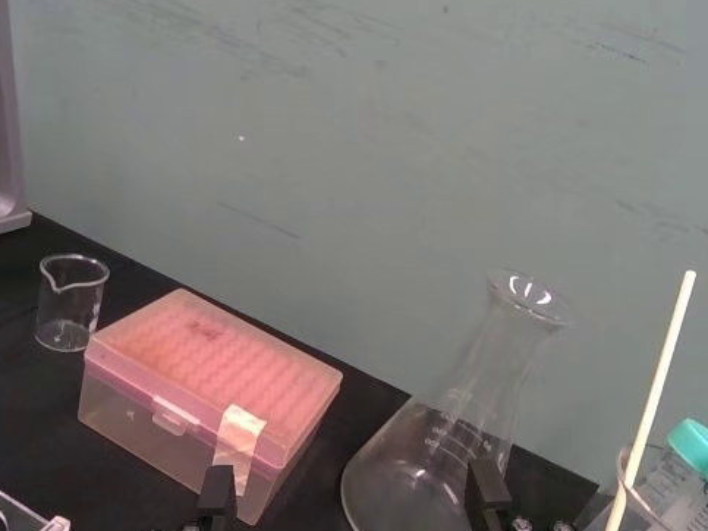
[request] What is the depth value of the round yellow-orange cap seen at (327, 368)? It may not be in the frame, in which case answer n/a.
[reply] n/a
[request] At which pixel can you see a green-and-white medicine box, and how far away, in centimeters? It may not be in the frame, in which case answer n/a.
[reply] n/a
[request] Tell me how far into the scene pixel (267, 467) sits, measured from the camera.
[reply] 26.1 cm
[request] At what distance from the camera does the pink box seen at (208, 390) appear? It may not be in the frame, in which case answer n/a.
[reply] 28.0 cm
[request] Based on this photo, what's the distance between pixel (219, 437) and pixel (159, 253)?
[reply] 55.6 cm
